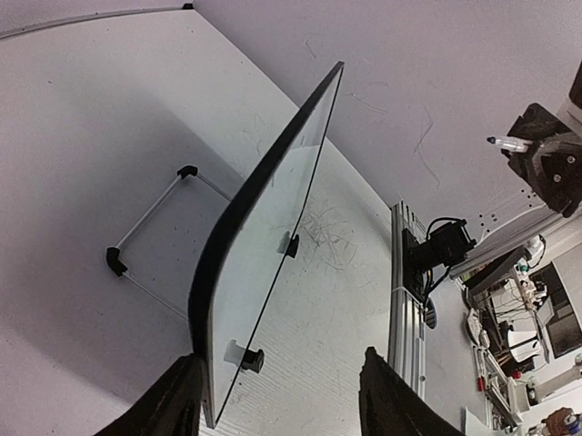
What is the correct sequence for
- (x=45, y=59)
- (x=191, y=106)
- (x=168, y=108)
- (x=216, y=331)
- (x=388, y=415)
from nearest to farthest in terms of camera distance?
(x=388, y=415) → (x=216, y=331) → (x=45, y=59) → (x=168, y=108) → (x=191, y=106)

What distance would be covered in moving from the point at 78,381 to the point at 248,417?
155mm

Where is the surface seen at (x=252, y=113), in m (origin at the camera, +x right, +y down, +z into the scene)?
(-0.054, -0.173, 0.523)

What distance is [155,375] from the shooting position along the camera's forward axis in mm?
211

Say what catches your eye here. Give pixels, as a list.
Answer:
- wire stand (164, 195)

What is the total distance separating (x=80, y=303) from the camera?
198 mm

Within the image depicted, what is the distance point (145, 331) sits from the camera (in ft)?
0.745

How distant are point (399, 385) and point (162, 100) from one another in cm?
41.6

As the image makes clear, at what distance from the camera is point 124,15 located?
409 millimetres

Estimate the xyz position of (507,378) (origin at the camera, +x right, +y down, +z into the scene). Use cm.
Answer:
(82.5, 60.9, 81.5)

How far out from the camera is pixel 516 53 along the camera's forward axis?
1.615 ft

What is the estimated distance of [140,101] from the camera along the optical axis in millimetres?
350

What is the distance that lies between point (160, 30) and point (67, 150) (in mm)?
339

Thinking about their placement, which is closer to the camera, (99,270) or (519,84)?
(99,270)

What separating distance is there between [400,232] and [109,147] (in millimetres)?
626

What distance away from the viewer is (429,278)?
0.649 metres

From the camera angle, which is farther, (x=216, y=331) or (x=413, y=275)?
(x=413, y=275)

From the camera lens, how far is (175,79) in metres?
0.423
